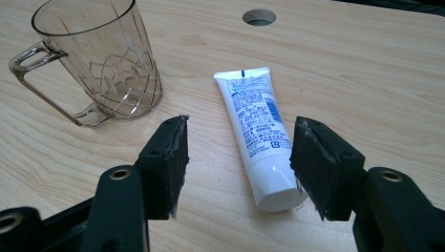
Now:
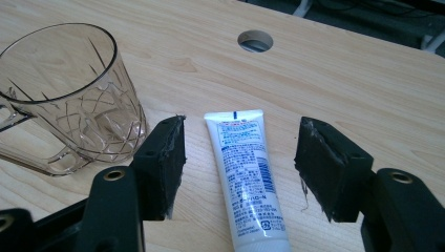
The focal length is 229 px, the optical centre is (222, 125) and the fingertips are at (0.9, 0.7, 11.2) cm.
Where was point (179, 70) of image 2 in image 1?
[190, 44]
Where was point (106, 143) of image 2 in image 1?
[124, 104]
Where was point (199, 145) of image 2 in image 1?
[211, 101]
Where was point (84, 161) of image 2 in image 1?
[106, 115]
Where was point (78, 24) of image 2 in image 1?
out of view
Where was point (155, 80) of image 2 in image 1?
[168, 53]
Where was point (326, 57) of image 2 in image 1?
[328, 25]
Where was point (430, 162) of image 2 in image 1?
[439, 103]
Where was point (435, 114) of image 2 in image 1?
[440, 64]
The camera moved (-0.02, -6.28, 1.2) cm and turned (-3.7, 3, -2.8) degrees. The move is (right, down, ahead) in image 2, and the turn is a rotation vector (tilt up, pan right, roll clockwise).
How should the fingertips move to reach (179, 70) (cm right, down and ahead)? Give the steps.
In image 1: (190, 44)
Lens distortion: small
Without the rotation = (190, 44) rotated by (3.7, -3, 2.8) degrees = (181, 24)
Shift in y = 24 - 70 = -46 px
Pixels from centre = 24 - 125 = -101 px
Depth = (focal length * move down - pixels from centre * move ahead) / shift = (229 * (-6.28) - (-101) * 1.2) / (-46) = (-1438.12 - (-121.2)) / (-46) = -1316.92 / (-46) = 28.6 cm
Right of the camera = (x - centre x) * depth / focal length = (179 - 222) * 28.6 / 229 = -5.4 cm
Down from the camera = (y - centre y) * depth / focal length = (70 - 125) * 28.6 / 229 = -6.9 cm
Offset = (right, down, depth) - fingertips = (-5.4, -6.9, 28.6) - (0.9, 0.7, 11.2) = (-6.3, -7.6, 17.4) cm
Is that point where the fingertips would close? no
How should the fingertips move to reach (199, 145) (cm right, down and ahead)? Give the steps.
In image 1: (211, 101)
Lens distortion: small
Without the rotation = (211, 101) rotated by (3.7, -3, 2.8) degrees = (200, 85)
Shift in y = 85 - 145 = -60 px
Pixels from centre = 85 - 125 = -40 px
Depth = (focal length * move down - pixels from centre * move ahead) / shift = (229 * (-6.28) - (-40) * 1.2) / (-60) = (-1438.12 - (-48)) / (-60) = -1390.12 / (-60) = 23.2 cm
Right of the camera = (x - centre x) * depth / focal length = (199 - 222) * 23.2 / 229 = -2.3 cm
Down from the camera = (y - centre y) * depth / focal length = (145 - 125) * 23.2 / 229 = 2.0 cm
Offset = (right, down, depth) - fingertips = (-2.3, 2.0, 23.2) - (0.9, 0.7, 11.2) = (-3.2, 1.3, 12.0) cm
Is that point where the fingertips would close? no
